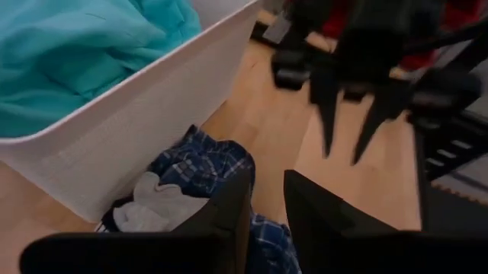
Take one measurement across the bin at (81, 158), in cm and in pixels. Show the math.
Actual size ≈ 32.0 cm
Opposite edges: (39, 187), (250, 35)
Apparent size = sqrt((250 - 39)^2 + (187 - 35)^2) = 260 px
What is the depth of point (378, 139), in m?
0.558
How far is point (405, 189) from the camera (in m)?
0.487
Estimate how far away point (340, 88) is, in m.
0.249
